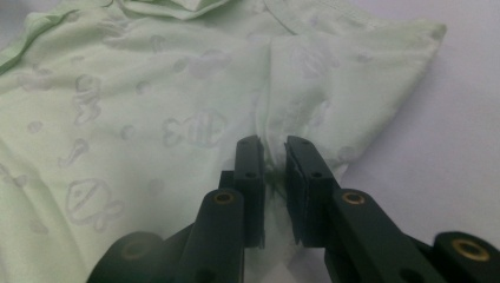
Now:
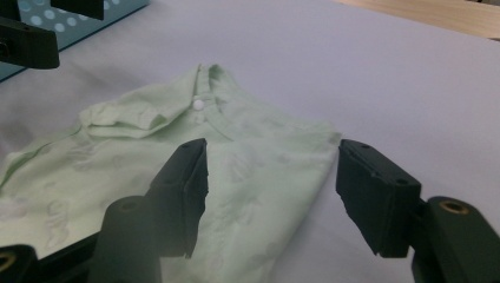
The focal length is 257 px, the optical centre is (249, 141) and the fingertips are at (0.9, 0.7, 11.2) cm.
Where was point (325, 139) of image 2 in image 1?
[426, 32]
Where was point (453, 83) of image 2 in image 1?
out of view
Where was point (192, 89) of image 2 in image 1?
out of view
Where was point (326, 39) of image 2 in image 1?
out of view
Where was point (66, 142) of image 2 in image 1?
[97, 12]
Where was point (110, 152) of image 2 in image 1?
[148, 31]
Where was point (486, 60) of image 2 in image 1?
out of view
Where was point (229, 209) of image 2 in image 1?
[302, 107]
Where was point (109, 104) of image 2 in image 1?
out of view
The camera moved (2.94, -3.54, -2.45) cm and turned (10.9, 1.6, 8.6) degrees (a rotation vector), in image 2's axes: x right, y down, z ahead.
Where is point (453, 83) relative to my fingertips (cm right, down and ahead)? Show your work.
Same point in image 1: out of view, so can't triangulate
Estimated depth ≈ 19.1 cm
Right of the camera ≈ 15.3 cm
Down from the camera ≈ -4.4 cm
From the fingertips = (right, down, depth) - fingertips = (15.3, -4.4, 19.1) - (0.9, 0.7, 11.2) = (14.4, -5.1, 7.9) cm
If I closed now, would that point be between the fingertips? no
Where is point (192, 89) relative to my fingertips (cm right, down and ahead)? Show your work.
Same point in image 1: out of view, so can't triangulate
Estimated depth ≈ 21.2 cm
Right of the camera = (x - centre x) * depth / focal length = (192 - 249) * 21.2 / 257 = -4.7 cm
Down from the camera = (y - centre y) * depth / focal length = (89 - 141) * 21.2 / 257 = -4.3 cm
From the fingertips = (right, down, depth) - fingertips = (-4.7, -4.3, 21.2) - (0.9, 0.7, 11.2) = (-5.6, -5.0, 10.0) cm
If I closed now, would that point be between the fingertips? no
